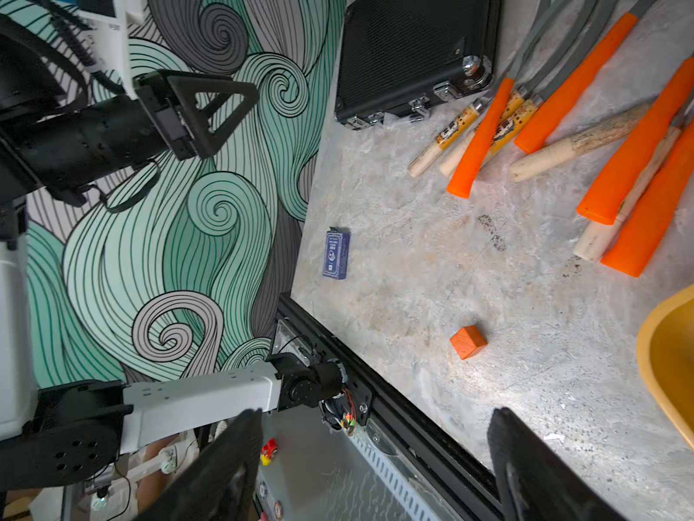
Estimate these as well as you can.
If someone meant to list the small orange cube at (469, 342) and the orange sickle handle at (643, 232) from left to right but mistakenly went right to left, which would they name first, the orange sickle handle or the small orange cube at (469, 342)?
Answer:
The orange sickle handle
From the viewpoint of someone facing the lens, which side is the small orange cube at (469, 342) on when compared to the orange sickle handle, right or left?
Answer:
Right
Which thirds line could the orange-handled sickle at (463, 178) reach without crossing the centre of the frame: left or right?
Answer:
Right
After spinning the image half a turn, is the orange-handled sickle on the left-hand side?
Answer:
Yes
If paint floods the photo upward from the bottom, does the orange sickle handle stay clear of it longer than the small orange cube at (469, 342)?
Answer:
Yes
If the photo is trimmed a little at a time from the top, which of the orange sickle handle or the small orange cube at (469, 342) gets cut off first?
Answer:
The orange sickle handle
